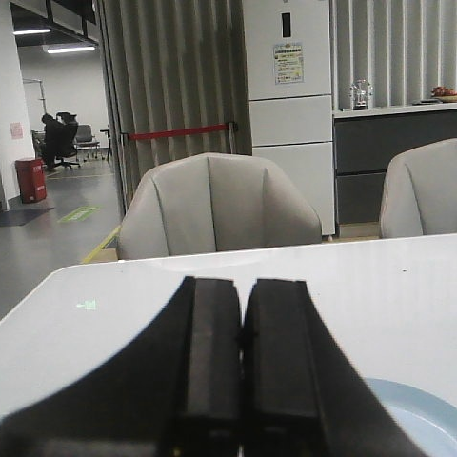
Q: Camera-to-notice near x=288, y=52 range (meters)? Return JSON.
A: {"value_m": 3.21}
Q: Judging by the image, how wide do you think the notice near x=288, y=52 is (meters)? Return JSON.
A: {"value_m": 0.20}
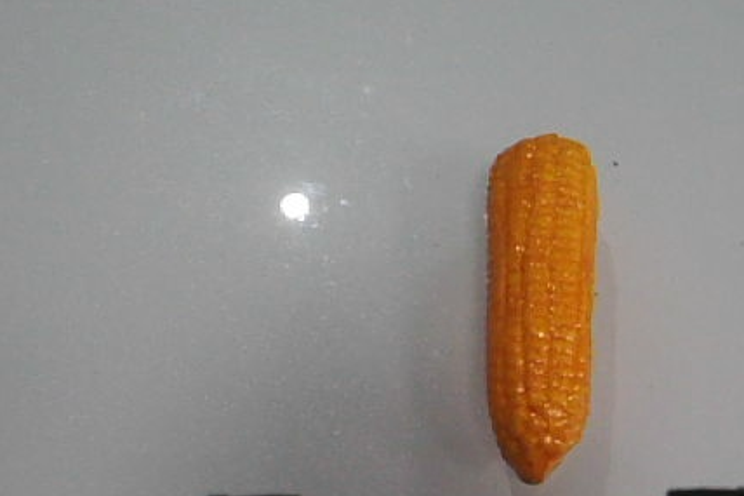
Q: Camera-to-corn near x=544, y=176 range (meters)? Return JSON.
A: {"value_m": 0.32}
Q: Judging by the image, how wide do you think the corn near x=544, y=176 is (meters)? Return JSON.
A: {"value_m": 0.04}
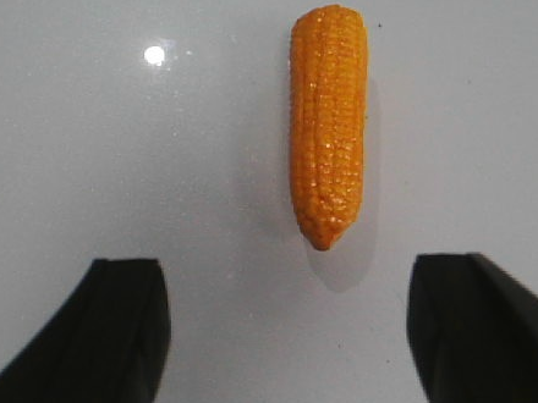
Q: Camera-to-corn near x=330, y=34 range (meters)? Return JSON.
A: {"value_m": 0.32}
